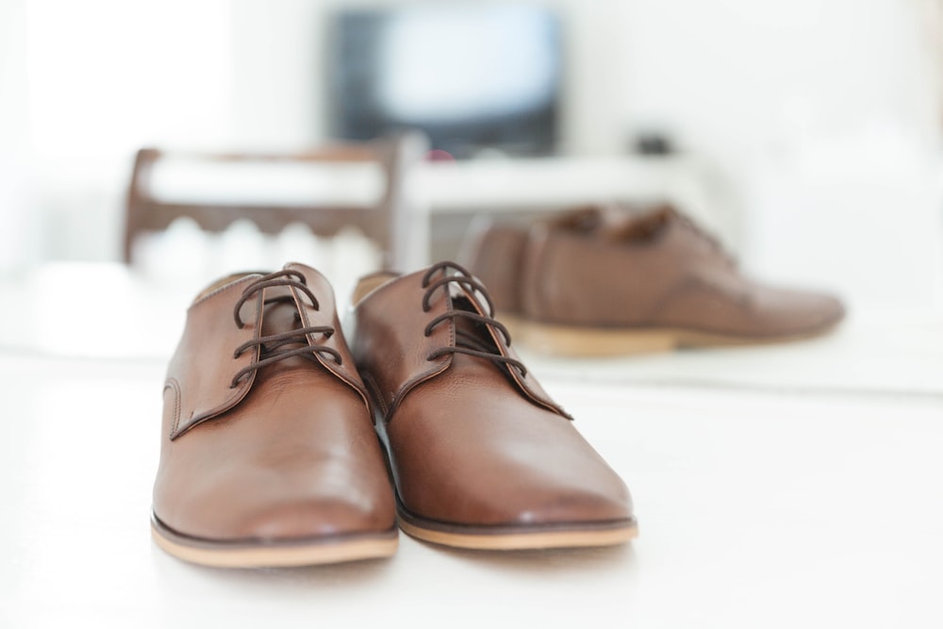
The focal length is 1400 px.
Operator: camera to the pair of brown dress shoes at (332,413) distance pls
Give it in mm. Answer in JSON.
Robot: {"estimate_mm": 615}
